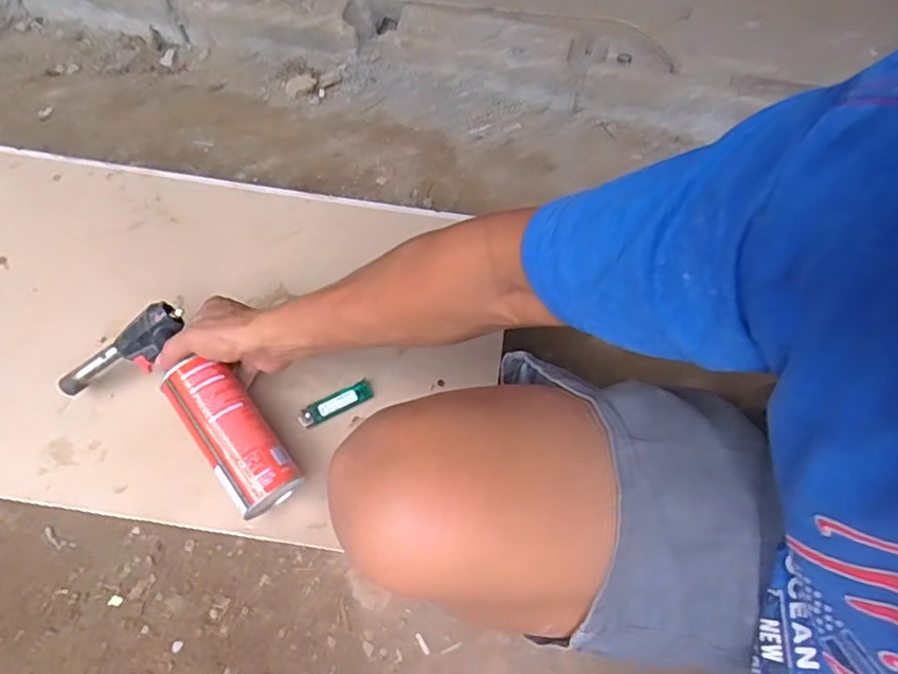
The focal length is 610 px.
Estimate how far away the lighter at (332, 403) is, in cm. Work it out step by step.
Endpoints: (299, 421), (372, 385)
Real size ≈ 8.9 cm
Size in the image = √((372 − 299)² + (421 − 385)²) = 81 px
Distance = focal length × real size / size in the image = 610 × 8.9 / 81 = 67.0 cm
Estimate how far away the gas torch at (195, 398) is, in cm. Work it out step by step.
Endpoints: (112, 341), (267, 511)
Real size ≈ 23.0 cm
Size in the image = √((267 − 112)² + (511 − 341)²) = 230 px
Distance = focal length × real size / size in the image = 610 × 23.0 / 230 = 61.0 cm
